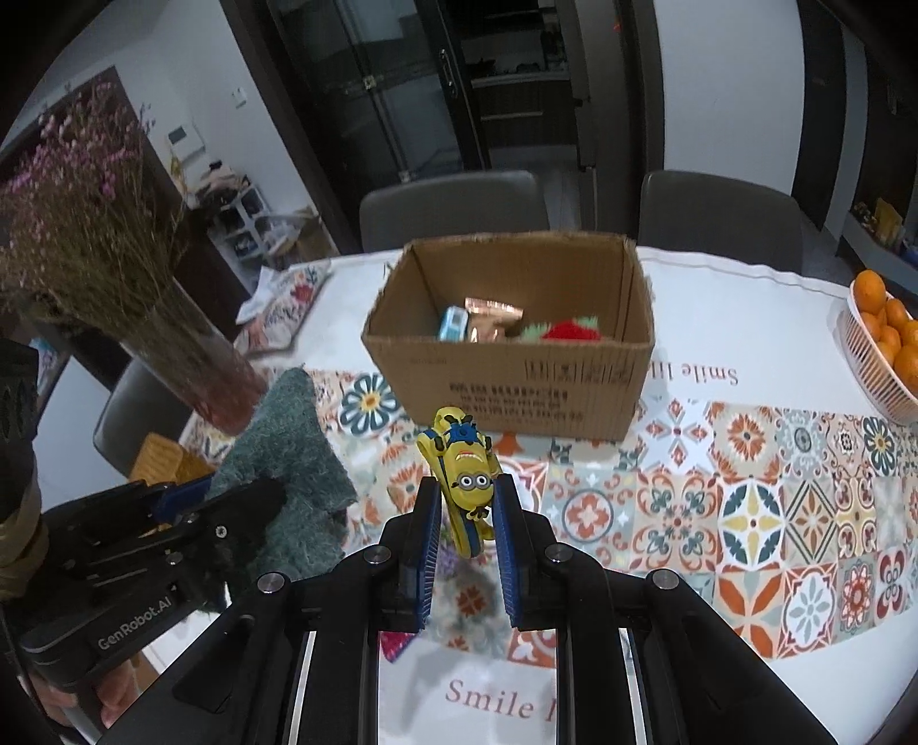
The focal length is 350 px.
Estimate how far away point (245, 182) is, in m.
1.308
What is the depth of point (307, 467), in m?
0.142
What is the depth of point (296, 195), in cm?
142.0
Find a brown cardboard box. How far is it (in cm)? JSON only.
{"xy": [566, 389], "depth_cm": 27.6}
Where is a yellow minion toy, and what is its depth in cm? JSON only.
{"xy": [457, 454], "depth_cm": 11.5}
